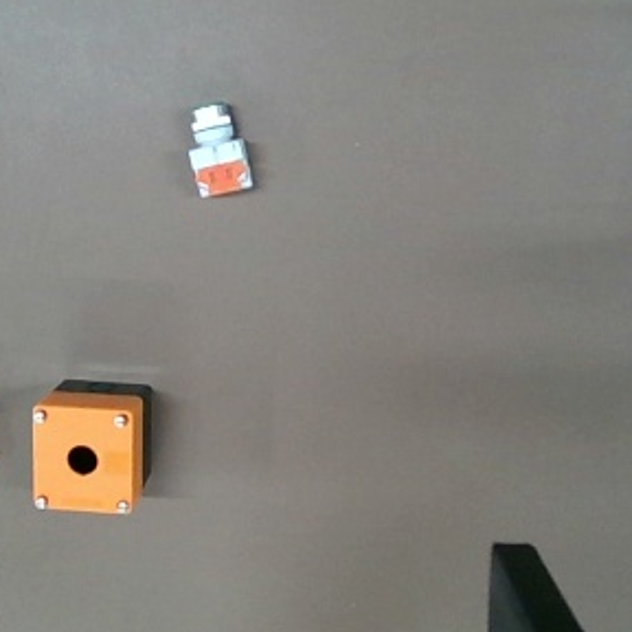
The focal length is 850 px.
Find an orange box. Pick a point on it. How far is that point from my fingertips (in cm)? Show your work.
Where the fingertips would meet: pixel (238, 592), depth ≈ 16.4 cm
Orange box: pixel (93, 446), depth ≈ 59.4 cm
Forward = object depth - fingertip depth = 59.4 - 16.4 = 43.0 cm
Right of the fingertips ≈ -12.9 cm
Down from the fingertips ≈ 6.1 cm
Distance = √(forward² + right² + down²) = √(43.0² + (-12.9)² + 6.1²) = 45.3 cm
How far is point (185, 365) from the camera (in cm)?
64.5
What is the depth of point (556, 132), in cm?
60.4
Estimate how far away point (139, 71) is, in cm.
60.9
